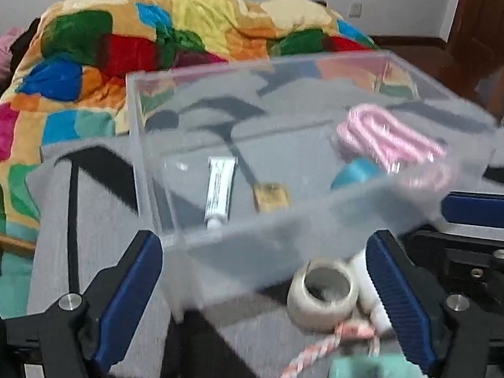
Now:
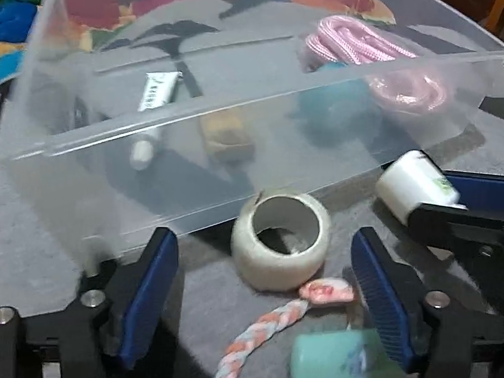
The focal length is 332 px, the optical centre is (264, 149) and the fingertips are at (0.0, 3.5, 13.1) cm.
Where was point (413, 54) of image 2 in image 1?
[426, 140]
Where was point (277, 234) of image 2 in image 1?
[319, 290]
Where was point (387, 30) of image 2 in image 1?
[405, 110]
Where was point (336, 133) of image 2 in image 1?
[363, 214]
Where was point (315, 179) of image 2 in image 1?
[346, 246]
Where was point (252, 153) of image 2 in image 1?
[299, 230]
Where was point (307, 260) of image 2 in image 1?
[341, 309]
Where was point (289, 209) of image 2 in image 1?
[329, 275]
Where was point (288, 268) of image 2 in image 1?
[327, 314]
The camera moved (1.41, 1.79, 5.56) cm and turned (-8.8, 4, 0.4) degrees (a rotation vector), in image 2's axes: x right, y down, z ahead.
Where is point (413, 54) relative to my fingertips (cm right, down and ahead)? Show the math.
Match in image 1: (426, 140)
Lens distortion: too large to triangulate
Depth ≈ 22.5 cm
Right of the camera ≈ 11.2 cm
Down from the camera ≈ -7.2 cm
From the fingertips = (right, down, depth) − fingertips = (11.2, -7.2, 22.5) − (0.0, 3.5, 13.1) = (11.2, -10.7, 9.4) cm
Is that point where the fingertips would close? no
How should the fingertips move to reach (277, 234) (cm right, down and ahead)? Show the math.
Match in image 1: (319, 290)
Lens distortion: too large to triangulate
Depth ≈ 14.6 cm
Right of the camera = (x − centre x) × depth ÷ focal length = (277 − 264) × 14.6 ÷ 332 = 0.6 cm
Down from the camera = (y − centre y) × depth ÷ focal length = (234 − 149) × 14.6 ÷ 332 = 3.7 cm
From the fingertips = (right, down, depth) − fingertips = (0.6, 3.7, 14.6) − (0.0, 3.5, 13.1) = (0.6, 0.2, 1.5) cm
Is that point where the fingertips would close? maybe
